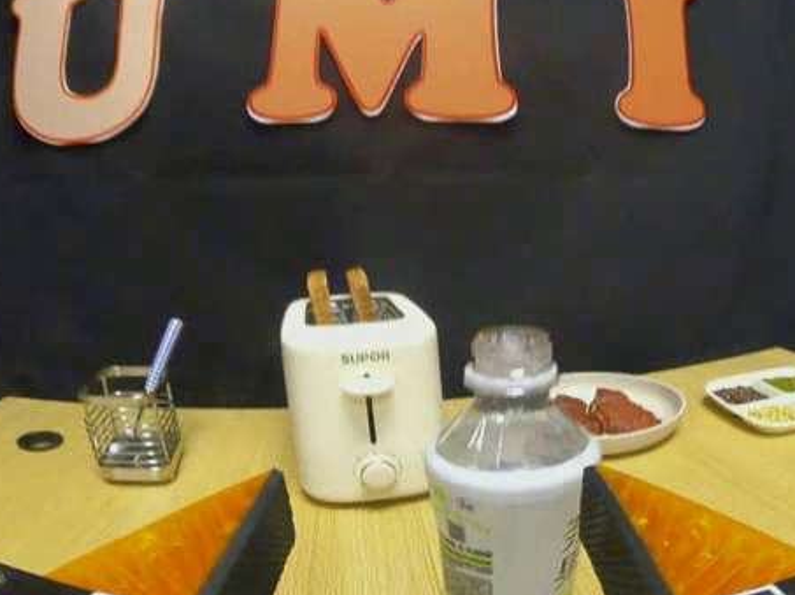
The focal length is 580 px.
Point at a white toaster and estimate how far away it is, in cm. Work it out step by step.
Position in the image: (357, 362)
Opposite edges: (288, 405), (440, 390)
Span in pixels = √((440 - 288)² + (405 - 390)²) = 153 px
Real span ≈ 10.7 cm
Depth = focal length · real span / span in pixels = 580 · 10.7 / 153 = 40.6 cm
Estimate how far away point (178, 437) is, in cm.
45.3
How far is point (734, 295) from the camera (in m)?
0.761
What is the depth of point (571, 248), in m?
0.702
